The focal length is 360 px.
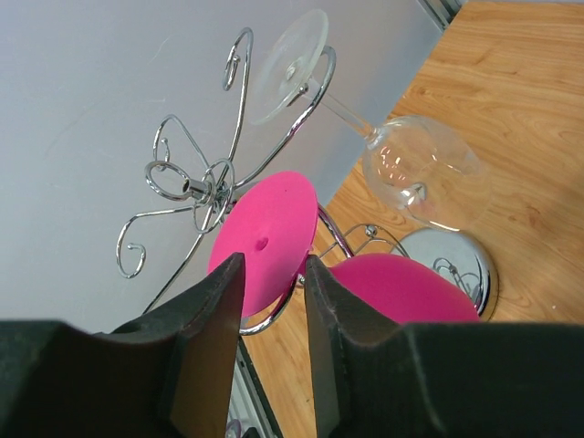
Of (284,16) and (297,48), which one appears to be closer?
(297,48)

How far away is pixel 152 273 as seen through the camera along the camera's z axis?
2.029 feet

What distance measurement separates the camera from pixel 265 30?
49.8cm

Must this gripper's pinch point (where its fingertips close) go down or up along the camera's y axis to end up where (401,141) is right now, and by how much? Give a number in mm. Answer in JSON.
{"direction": "up", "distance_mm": 67}

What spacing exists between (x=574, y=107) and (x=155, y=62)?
1.651 ft

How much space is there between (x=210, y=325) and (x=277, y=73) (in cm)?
17.0

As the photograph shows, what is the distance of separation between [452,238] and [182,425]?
41.9cm

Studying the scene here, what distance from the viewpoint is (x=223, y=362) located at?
9.7 centimetres

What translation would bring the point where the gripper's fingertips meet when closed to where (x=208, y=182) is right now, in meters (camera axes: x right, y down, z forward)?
(-0.051, -0.043, 0.103)

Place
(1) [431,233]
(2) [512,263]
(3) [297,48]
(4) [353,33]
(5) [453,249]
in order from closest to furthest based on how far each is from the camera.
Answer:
(3) [297,48]
(2) [512,263]
(5) [453,249]
(1) [431,233]
(4) [353,33]

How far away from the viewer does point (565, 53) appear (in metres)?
0.415

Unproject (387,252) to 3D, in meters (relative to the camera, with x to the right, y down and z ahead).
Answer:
(0.142, 0.052, 0.514)

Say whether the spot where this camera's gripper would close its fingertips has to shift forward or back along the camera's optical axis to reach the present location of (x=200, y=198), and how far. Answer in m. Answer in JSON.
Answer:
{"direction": "forward", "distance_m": 0.100}

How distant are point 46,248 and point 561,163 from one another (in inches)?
26.70

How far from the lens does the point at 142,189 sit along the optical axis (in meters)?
0.538

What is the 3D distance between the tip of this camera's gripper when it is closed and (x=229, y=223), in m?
0.049

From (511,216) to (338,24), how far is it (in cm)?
36.9

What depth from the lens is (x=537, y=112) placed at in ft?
1.367

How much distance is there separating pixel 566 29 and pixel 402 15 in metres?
0.234

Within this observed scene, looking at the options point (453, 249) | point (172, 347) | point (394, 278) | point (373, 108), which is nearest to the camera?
point (172, 347)

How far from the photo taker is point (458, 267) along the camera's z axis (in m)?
0.409

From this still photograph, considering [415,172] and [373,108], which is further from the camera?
[373,108]

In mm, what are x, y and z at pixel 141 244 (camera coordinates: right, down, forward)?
(-243, 45, 583)

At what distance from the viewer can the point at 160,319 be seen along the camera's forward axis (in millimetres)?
79

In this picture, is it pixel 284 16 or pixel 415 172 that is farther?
pixel 284 16

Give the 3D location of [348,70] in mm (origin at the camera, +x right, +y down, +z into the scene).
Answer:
(97, -240, 581)

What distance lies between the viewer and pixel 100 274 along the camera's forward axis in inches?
22.76
